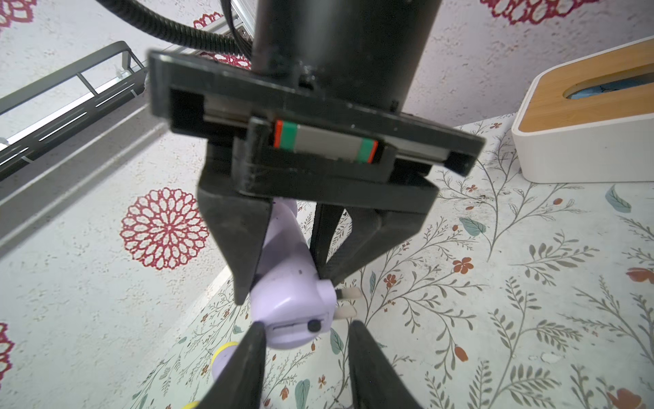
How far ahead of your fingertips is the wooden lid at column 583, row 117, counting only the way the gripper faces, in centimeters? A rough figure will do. around 14 cm
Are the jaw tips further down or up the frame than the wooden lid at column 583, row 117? down
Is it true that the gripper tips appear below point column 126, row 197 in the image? yes
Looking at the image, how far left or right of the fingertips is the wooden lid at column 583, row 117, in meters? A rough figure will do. right: 0.23 m
